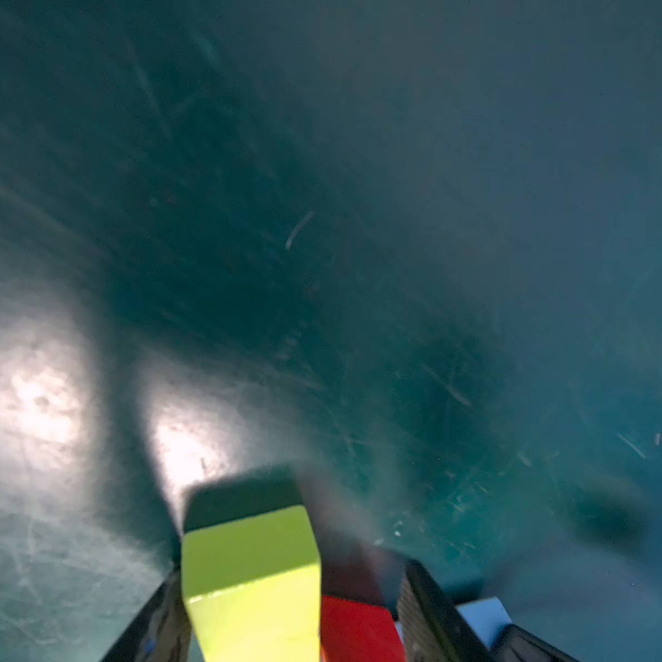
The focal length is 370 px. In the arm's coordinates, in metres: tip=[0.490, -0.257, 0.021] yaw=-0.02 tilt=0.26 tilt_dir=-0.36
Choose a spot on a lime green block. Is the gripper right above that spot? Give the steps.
Lime green block: at (252, 559)
Where the gripper would land: (299, 553)
Offset right in the picture ~ -0.011 m
Offset up in the picture ~ 0.013 m
Picture right, in the arm's axes = (cos(yaw), sin(yaw)) = (cos(-0.02), sin(-0.02)) = (1.000, -0.020)
Picture up, in the arm's axes = (-sin(yaw), cos(yaw)) = (0.020, 1.000)
Move = offset right * picture right + offset up * picture up = -0.011 * (1.000, -0.020) + 0.013 * (0.020, 1.000) = (-0.011, 0.013) m
Goal = tip + move = (0.490, -0.257) + (-0.011, 0.013) = (0.479, -0.244) m
Length of the move = sqrt((-0.011)**2 + 0.013**2) = 0.017 m
Lined up (within 0.02 m)? 0.017 < 0.02, so yes
